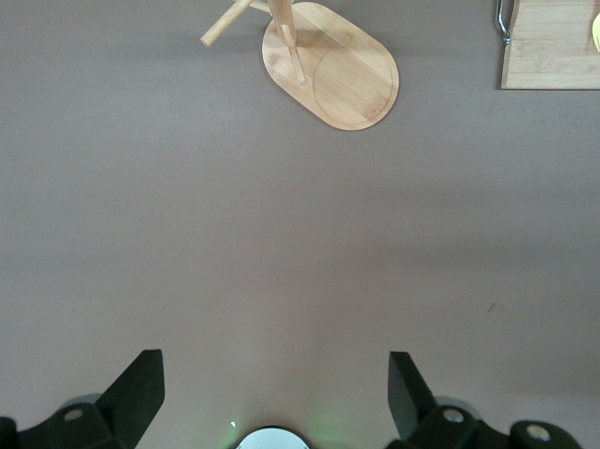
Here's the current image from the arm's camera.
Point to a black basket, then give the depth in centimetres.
Not visible
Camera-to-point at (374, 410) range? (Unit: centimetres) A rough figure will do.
70
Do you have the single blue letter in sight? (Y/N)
N
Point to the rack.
(330, 67)
